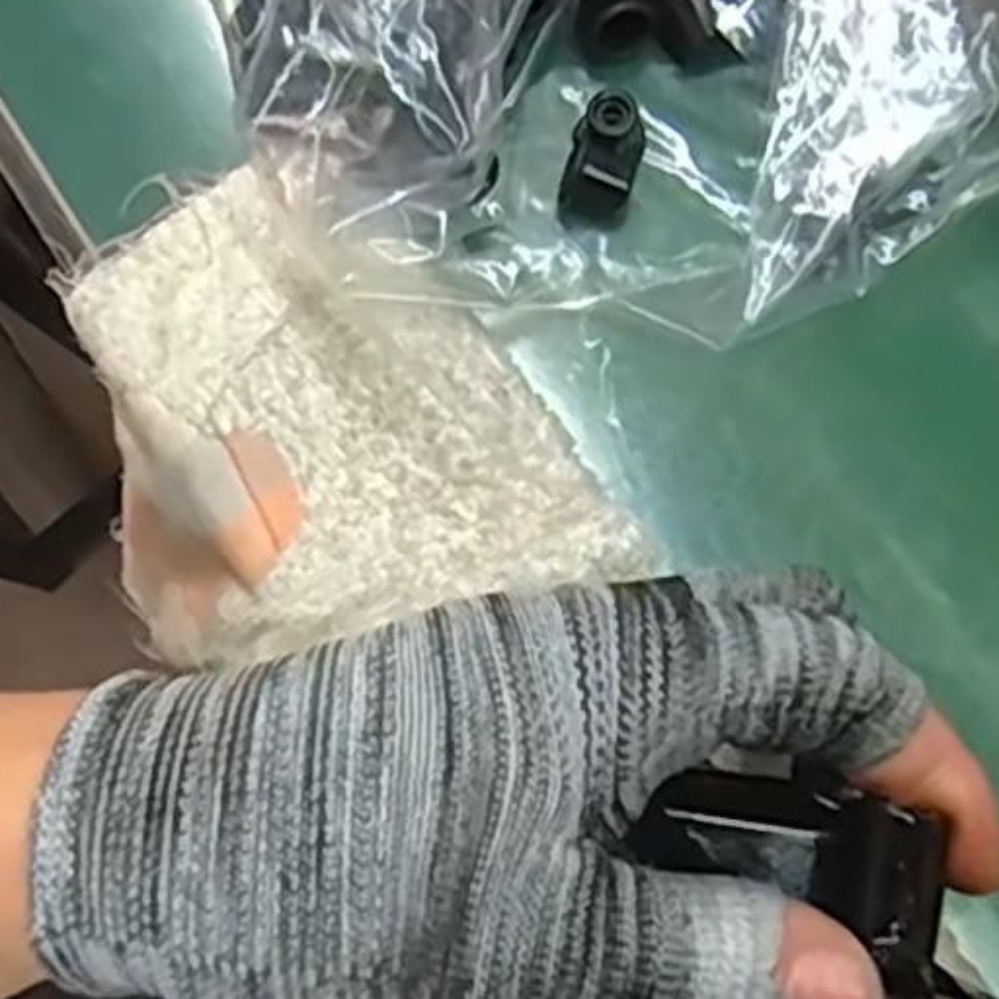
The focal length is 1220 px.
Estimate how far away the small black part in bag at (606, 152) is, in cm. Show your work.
Edges: (622, 92), (585, 228)
Real size: about 3.6 cm
Apparent size = sqrt((622 - 585)^2 + (228 - 92)^2) = 141 px
Depth = focal length * real size / apparent size = 1220 * 3.6 / 141 = 31.1 cm
